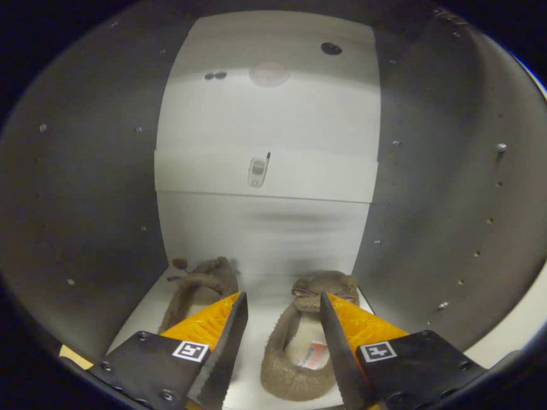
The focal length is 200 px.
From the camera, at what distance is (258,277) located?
12.51 inches

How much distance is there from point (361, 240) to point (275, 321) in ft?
0.66

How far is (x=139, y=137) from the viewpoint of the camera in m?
0.22

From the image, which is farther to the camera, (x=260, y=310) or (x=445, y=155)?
(x=260, y=310)

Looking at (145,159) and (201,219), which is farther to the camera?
(201,219)

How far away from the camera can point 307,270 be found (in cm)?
32.9

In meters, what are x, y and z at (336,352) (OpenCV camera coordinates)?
(0.030, 0.087, 0.075)

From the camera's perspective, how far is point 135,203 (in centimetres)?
23.1

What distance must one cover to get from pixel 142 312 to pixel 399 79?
0.50 metres

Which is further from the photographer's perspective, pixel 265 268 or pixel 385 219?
pixel 265 268

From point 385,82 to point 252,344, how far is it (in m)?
0.45

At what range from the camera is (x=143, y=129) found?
0.729 ft

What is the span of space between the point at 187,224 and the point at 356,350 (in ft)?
0.97

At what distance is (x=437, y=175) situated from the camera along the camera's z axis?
14.3 centimetres

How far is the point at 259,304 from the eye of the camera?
0.25 meters

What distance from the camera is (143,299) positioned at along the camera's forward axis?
0.713ft

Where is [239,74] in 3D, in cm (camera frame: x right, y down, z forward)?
(-5.6, -22.3, 24.2)

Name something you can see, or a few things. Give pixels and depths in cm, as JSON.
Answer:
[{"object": "pale bottom shelf", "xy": [261, 307], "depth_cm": 24.1}, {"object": "shoe cabinet", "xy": [267, 170], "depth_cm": 28.1}]
